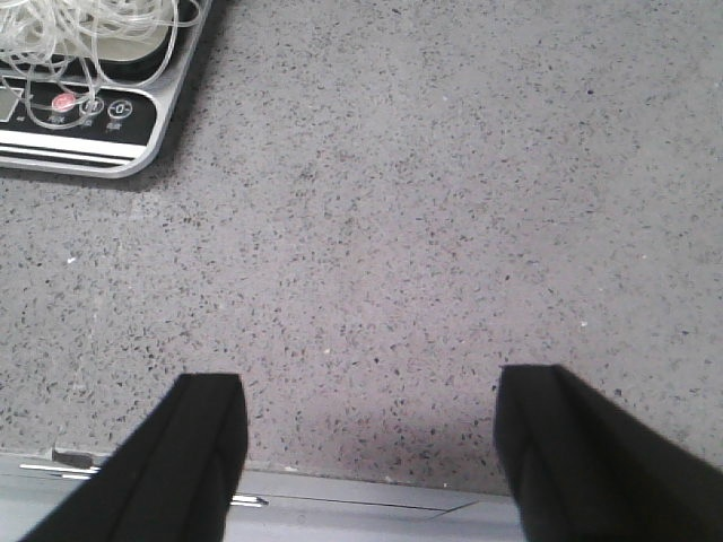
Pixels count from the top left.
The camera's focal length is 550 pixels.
Operator: What's the extra depth of the point at x=463, y=379 beyond the point at x=656, y=463 (millimeters)? Tell me briefly.
Robot: Approximately 168 mm.
Operator: In the actual world, the point at x=721, y=387 is how far from the point at x=568, y=119 (millimeters)? Tell me briefly.
Robot: Close to 154 mm.
Operator: Could you check which is nearer to the camera, the point at x=695, y=343 or the point at x=185, y=414? Tell me briefly.
Robot: The point at x=185, y=414 is the nearer one.
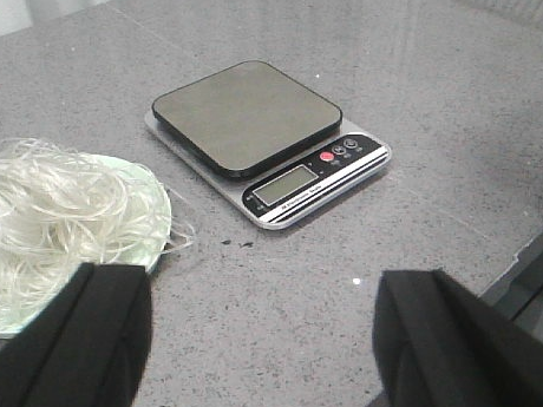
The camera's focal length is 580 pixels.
Operator: What's the extra depth of the point at x=195, y=97 beyond the point at x=167, y=396 (millimeters)? Tell me briefly.
Robot: Approximately 178 mm.
Operator: In the actual world, the point at x=252, y=40 is how far from the point at x=195, y=97 (millimeters)? Tell me briefly.
Robot: Close to 199 mm.
Operator: Could you check which is nearer to the camera, the point at x=13, y=174 or the point at x=252, y=40? Tell me briefly.
Robot: The point at x=13, y=174 is the nearer one.
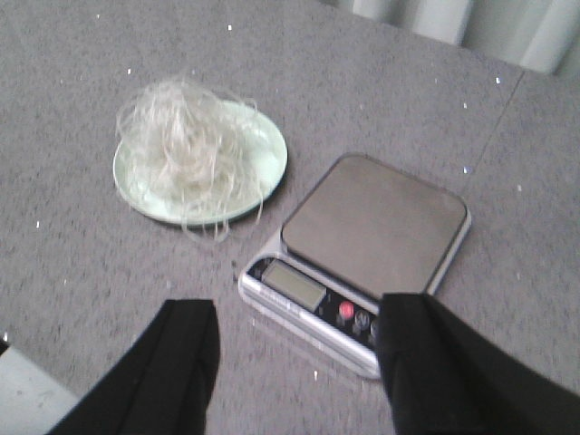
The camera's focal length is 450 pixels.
Operator: In the actual world, the point at x=404, y=76 is how far from the point at x=61, y=139 (millimeters)? Tell me briefly.
Robot: Close to 441 mm.
Operator: Could you check which is nearer to the camera, the point at x=23, y=219 or the point at x=404, y=76? Tell me briefly.
Robot: The point at x=23, y=219 is the nearer one.
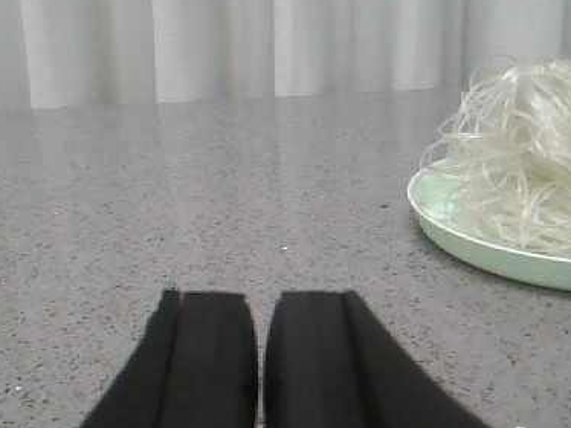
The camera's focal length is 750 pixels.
Operator: In the actual world, the point at x=350, y=216 is how far from the point at x=506, y=283 (millimeters)? Tell me briefly.
Robot: Close to 118 mm.
Operator: Could you check which is nearer to the camera, the point at x=524, y=323 or the point at x=118, y=236? Tell me briefly.
Robot: The point at x=524, y=323 is the nearer one.
